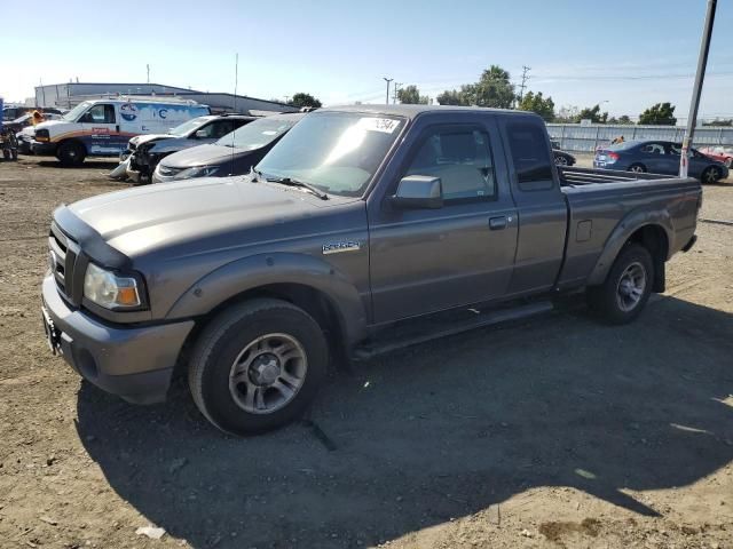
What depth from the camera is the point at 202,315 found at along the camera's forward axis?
3127 mm

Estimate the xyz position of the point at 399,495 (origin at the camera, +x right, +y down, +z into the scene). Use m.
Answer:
(0.17, 1.15, 3.03)

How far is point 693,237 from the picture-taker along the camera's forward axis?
6.25 m

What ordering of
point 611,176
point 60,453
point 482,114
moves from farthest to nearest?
point 611,176
point 482,114
point 60,453

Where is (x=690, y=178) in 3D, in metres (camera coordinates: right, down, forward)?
(3.39, -1.00, 6.13)

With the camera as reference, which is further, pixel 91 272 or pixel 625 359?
pixel 625 359

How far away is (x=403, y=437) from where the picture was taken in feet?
11.7

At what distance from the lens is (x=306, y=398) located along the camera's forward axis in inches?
141

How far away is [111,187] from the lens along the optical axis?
1453cm

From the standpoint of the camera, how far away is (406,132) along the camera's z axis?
395cm

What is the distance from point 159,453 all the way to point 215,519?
0.69 metres

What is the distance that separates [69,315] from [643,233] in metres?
5.10

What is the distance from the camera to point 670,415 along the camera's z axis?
4039 mm

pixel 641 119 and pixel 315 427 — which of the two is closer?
pixel 315 427

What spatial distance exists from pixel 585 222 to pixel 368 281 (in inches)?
89.4

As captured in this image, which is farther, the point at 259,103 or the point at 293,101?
the point at 293,101

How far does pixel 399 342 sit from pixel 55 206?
31.1 feet

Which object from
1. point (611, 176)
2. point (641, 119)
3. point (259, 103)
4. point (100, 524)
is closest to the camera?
point (100, 524)

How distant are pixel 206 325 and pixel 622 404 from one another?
293 cm

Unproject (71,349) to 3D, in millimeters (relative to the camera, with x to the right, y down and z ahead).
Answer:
(-1588, 404, 3150)

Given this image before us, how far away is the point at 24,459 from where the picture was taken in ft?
10.4

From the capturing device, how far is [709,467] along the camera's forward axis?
3453mm

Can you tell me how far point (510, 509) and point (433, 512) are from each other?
1.33 feet
